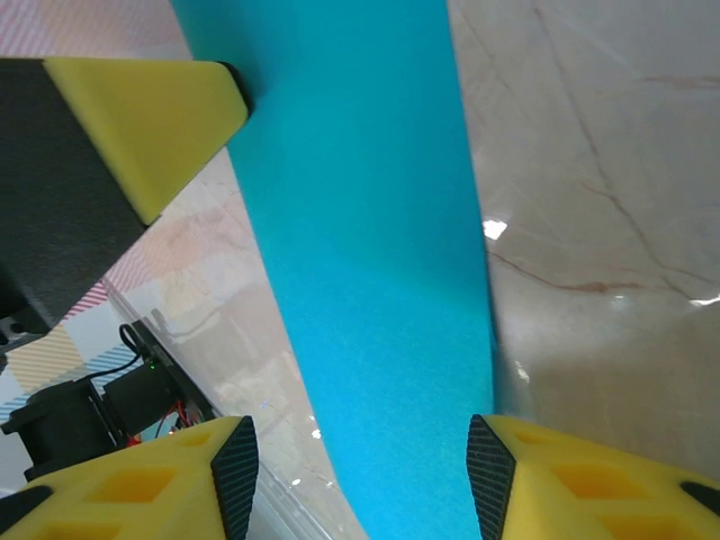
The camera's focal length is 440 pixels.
- What's the depth to point 656,412? Measure in centimetres. Return JSON.
- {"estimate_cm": 7.1}
- In this photo, does point 565,209 lie less than 9.7 cm from the point the shot was taken from? Return JSON.
- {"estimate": true}
- Who is nearer to the camera, point 660,269 or point 416,254? Return JSON.
- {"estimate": "point 660,269"}
- Point 612,397 — depth? Measure in centimetres. Return JSON.
- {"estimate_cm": 7.6}
- Which is farther away in this picture, point 659,468 or point 65,365? Return JSON.
- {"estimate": "point 65,365"}
- how far between point 416,254 and point 660,269
Measure in centimetres. Return JSON.
- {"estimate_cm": 4.7}
